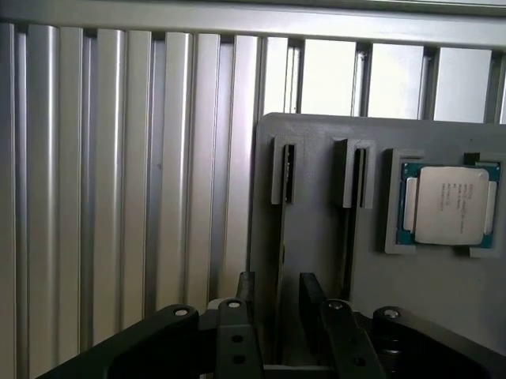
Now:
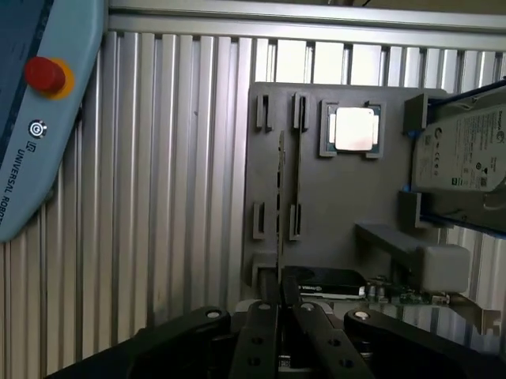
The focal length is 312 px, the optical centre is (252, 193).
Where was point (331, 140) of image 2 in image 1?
[407, 226]
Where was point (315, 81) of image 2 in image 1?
[372, 114]
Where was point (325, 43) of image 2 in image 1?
[390, 46]
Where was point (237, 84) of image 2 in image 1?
[233, 117]
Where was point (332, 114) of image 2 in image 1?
[411, 179]
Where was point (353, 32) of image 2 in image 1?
[444, 27]
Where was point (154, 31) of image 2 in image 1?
[83, 24]
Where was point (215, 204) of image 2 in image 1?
hidden
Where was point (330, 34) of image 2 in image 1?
[401, 30]
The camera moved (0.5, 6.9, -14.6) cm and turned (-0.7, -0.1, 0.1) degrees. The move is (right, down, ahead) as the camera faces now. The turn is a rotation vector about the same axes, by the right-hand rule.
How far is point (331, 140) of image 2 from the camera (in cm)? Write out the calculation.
Same point in image 1: (407, 226)
Lens distortion: small
Without the rotation = (407, 226) rotated by (0.7, 0.1, -0.1) degrees = (408, 222)
Parallax in y = 222 - 140 = 82 px
Pixels from centre = 222 - 193 = 29 px
Depth = (focal length * move down - pixels from centre * move ahead) / parallax = (312 * 6.9 - 29 * (-14.6)) / 82 = (2152.8 - (-423.4)) / 82 = 2576.2 / 82 = 31.4 cm
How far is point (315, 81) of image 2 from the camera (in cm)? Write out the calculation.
Same point in image 1: (372, 114)
Lens distortion: small
Without the rotation = (372, 114) rotated by (0.7, 0.1, -0.1) degrees = (373, 110)
Parallax in x = 373 - 315 = 58 px
Pixels from centre = 373 - 252 = 121 px
Depth = (focal length * move right - pixels from centre * move ahead) / parallax = (312 * 0.5 - 121 * (-14.6)) / 58 = (156 - (-1766.6)) / 58 = 1922.6 / 58 = 33.1 cm
